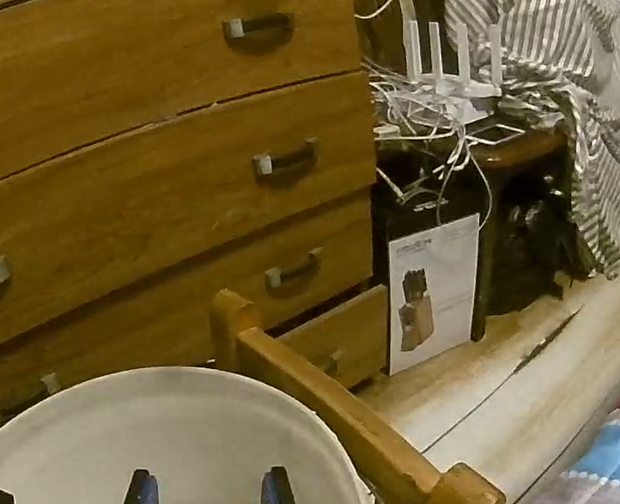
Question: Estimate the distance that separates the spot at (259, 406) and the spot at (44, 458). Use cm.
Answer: 14.5 centimeters

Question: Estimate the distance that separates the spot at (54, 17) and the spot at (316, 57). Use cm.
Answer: 36.0 centimeters

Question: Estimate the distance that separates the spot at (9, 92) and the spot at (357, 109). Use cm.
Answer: 49.2 centimeters

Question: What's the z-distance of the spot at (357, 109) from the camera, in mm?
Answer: 785 millimeters

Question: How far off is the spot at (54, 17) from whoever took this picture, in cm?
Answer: 47.9 centimeters

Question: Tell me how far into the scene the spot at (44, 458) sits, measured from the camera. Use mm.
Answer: 286 millimeters

